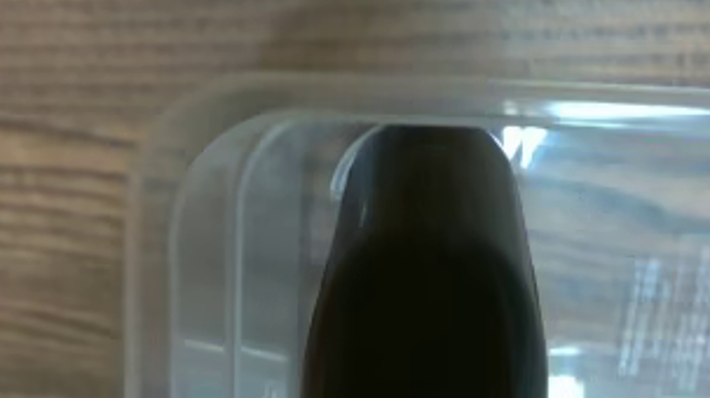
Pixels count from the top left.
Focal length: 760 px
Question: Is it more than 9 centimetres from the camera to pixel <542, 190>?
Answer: yes

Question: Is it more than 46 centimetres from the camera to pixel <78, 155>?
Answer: no

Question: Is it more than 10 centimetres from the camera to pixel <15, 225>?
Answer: yes

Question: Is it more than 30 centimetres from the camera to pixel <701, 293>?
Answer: no

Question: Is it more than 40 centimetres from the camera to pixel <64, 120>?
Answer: no

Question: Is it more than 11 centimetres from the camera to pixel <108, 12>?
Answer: yes

